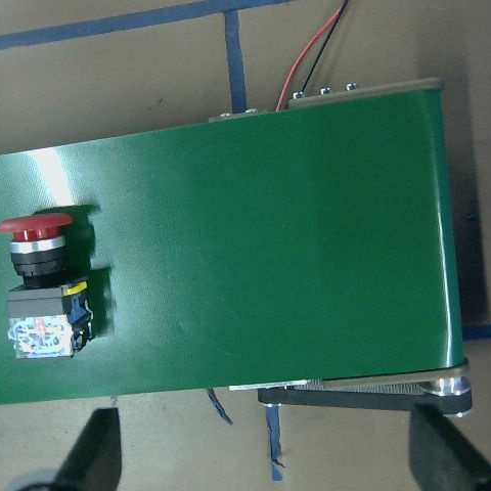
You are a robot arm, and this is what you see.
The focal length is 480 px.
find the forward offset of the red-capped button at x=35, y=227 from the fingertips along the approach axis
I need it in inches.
4.4
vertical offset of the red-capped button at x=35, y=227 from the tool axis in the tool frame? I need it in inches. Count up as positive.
2.2
